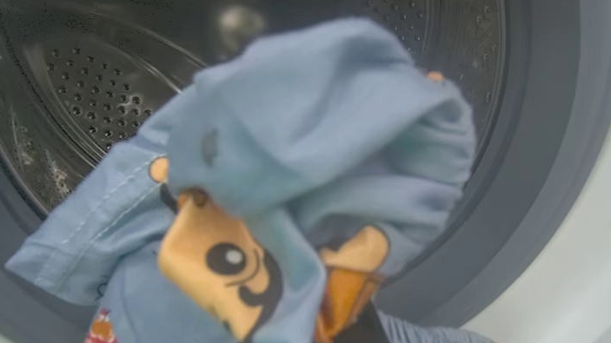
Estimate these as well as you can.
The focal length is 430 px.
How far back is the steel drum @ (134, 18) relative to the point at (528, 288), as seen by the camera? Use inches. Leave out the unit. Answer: 8.9
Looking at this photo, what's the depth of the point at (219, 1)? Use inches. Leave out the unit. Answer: 19.6
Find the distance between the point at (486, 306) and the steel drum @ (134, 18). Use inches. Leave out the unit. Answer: 17.9
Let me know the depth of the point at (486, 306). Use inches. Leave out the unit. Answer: 10.3
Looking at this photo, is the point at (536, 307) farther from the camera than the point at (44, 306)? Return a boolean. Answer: True
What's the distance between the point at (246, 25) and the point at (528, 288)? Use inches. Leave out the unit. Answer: 16.2
